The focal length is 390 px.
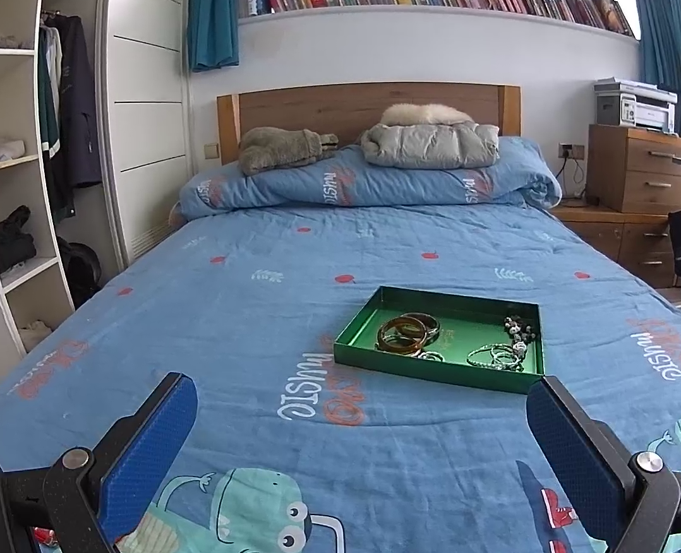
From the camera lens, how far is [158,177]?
1710 mm

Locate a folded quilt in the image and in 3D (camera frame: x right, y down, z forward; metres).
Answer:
(373, 189), at (0.122, -0.331, 1.448)

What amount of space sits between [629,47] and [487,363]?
2256 mm

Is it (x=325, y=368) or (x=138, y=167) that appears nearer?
(x=325, y=368)

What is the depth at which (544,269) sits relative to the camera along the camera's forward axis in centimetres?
85.6

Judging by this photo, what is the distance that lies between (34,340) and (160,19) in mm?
1590

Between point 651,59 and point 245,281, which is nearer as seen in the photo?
point 245,281

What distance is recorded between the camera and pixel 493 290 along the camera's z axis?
76.8cm

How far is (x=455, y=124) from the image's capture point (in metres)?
1.483

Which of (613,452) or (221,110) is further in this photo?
(221,110)

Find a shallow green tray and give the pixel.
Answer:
(354, 344)

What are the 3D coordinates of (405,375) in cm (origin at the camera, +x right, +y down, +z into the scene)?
(8.9, 13.8, 52.4)

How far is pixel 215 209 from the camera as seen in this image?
149.7 cm

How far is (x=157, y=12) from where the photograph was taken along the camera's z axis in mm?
1447

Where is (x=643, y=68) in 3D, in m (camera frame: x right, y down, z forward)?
(1.741, -1.196, 1.494)

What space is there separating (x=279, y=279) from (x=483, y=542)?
68.7 centimetres

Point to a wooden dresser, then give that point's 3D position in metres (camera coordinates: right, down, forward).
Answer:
(638, 170), at (1.430, -0.503, 1.420)

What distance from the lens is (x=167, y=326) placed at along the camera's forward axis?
69.8 centimetres

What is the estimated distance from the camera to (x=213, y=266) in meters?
0.972

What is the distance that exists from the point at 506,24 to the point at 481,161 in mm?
929

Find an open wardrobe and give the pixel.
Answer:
[31, 135]
